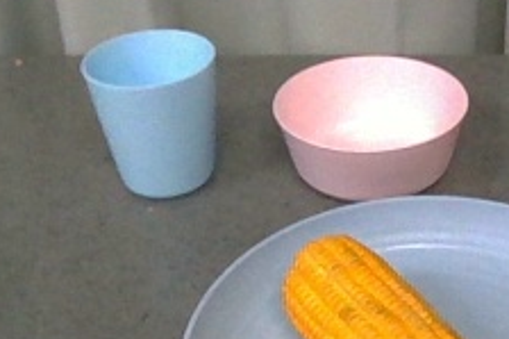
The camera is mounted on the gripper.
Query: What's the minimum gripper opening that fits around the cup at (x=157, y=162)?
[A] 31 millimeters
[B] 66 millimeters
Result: B
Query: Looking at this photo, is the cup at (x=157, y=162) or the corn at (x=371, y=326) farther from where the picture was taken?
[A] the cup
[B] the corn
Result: A
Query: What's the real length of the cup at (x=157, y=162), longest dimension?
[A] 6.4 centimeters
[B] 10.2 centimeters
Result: B
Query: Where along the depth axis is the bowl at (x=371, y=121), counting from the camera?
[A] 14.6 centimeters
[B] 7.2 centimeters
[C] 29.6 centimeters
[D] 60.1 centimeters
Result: D
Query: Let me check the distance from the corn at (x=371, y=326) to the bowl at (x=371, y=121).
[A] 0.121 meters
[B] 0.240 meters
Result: B
